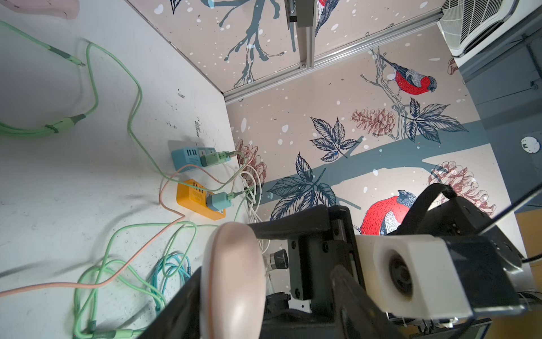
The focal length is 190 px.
Along the camera's viewing axis, how much farther is the spot at pixel x=374, y=29 than the spot at pixel x=168, y=31? [metres] A rough figure will do.
Answer: 0.23 m
For my depth test, please say which of the spot at pixel x=75, y=40 and the spot at pixel x=389, y=311 is the farther object.
Answer: The spot at pixel x=75, y=40
I'm trying to tell which is farther from the camera, the spot at pixel x=155, y=236 or the spot at pixel x=193, y=249.
Answer: The spot at pixel x=193, y=249
Tell me the distance from the viewpoint to the spot at pixel x=163, y=300. [metres] A rough figure will do.
Answer: 0.31 m
Distance from the spot at pixel x=155, y=236 to the spot at pixel x=163, y=300? [metres] A rough figure will do.
Answer: 0.10 m
